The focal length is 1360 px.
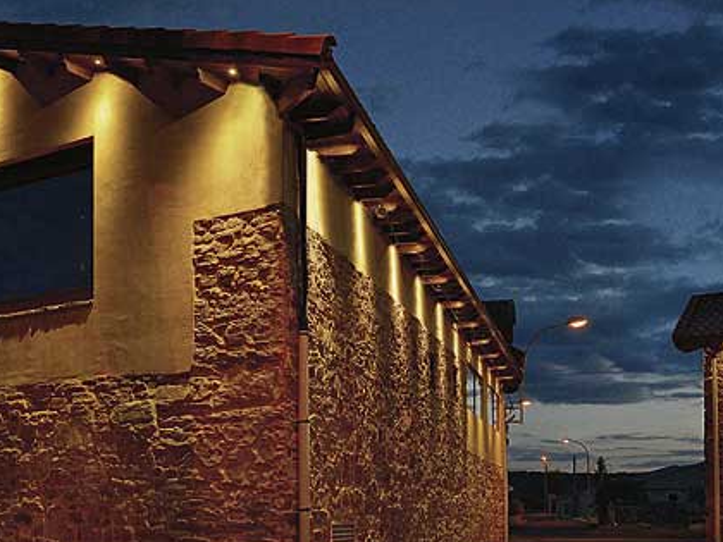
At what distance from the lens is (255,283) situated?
13.0 m

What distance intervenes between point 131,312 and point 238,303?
138cm

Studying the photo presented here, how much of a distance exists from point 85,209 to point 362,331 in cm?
368

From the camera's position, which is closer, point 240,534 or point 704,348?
point 240,534

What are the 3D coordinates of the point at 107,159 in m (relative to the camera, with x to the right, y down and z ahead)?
(-2.69, -1.19, 14.25)

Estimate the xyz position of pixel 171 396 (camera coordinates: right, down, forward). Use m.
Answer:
(-1.89, 1.25, 13.40)

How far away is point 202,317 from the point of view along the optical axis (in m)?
13.3

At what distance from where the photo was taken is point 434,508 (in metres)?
21.5

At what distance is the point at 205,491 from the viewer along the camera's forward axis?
42.8 ft

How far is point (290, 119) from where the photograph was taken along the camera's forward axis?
13.6 meters

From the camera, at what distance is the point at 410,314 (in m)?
20.3

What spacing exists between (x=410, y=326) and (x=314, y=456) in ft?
22.7

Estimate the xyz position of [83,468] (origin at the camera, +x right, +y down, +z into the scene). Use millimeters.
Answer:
(-2890, 2062, 13936)

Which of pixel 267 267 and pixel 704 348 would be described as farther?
pixel 704 348

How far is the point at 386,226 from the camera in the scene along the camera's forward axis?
18387 mm

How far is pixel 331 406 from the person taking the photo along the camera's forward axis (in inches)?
561

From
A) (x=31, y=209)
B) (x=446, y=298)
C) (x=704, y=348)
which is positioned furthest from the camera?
(x=704, y=348)

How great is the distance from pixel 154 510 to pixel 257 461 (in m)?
1.32

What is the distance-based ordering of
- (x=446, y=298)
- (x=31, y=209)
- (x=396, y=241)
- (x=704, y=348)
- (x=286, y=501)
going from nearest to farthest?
(x=286, y=501) → (x=31, y=209) → (x=396, y=241) → (x=446, y=298) → (x=704, y=348)

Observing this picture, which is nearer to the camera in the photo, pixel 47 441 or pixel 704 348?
pixel 47 441

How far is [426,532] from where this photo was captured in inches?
808

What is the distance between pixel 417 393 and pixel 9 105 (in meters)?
7.76

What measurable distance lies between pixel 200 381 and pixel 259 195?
6.25 ft
